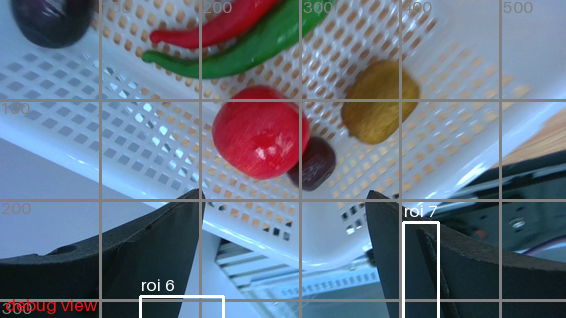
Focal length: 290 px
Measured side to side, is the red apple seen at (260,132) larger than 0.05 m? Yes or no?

yes

